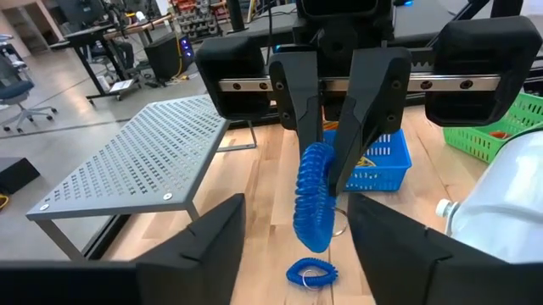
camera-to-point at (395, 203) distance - 404mm
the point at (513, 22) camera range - 133mm
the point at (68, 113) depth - 3881mm
